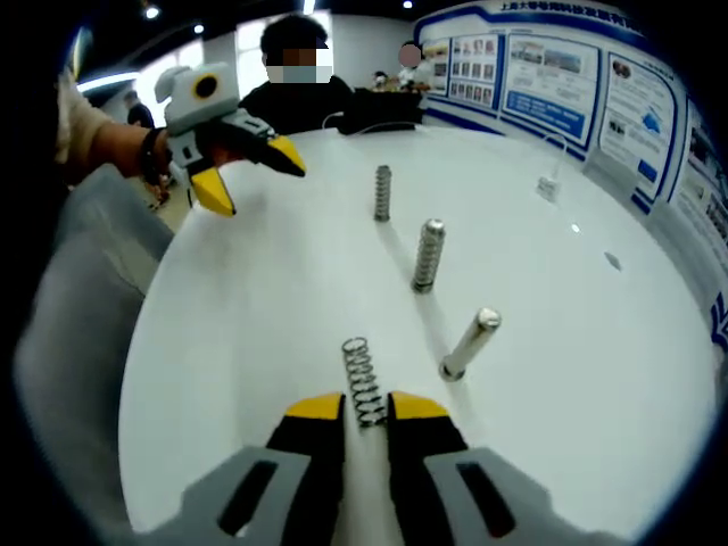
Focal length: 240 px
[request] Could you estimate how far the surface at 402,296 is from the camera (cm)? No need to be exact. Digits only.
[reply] 17
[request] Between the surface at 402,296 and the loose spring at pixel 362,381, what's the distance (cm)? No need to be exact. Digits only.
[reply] 7
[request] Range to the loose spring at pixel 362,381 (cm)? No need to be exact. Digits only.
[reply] 12
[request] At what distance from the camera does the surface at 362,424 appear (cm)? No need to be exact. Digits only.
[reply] 11
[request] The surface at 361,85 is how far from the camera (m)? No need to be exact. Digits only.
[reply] 3.26
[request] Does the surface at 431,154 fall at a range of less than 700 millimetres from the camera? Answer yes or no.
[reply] Yes
